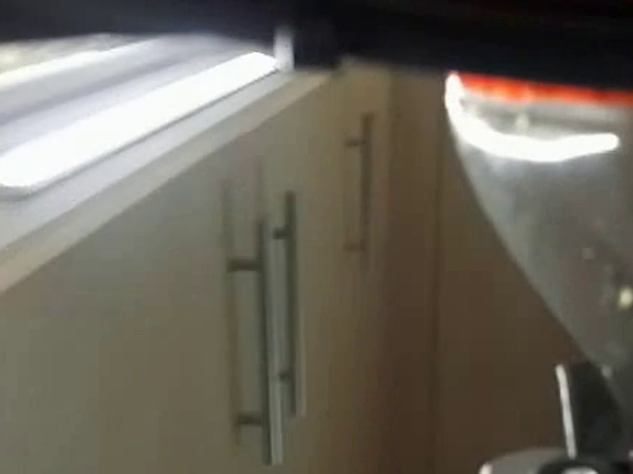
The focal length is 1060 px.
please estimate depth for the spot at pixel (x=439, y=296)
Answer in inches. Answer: Its depth is about 69.5 in.
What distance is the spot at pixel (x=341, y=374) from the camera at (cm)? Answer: Maybe 131.5 cm.
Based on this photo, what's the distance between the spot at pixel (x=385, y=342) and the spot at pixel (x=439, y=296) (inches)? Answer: Somewhere around 4.7 in.
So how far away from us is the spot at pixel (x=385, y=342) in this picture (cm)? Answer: The depth is 174.3 cm.
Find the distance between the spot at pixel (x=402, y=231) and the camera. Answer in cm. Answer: I'd say 175.5 cm.
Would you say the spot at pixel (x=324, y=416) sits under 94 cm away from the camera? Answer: no
